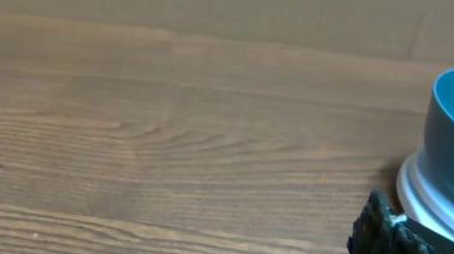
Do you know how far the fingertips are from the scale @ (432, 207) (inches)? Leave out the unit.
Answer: 11.3
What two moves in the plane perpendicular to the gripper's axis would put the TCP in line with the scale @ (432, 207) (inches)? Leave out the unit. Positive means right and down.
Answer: (7.7, 5.7)
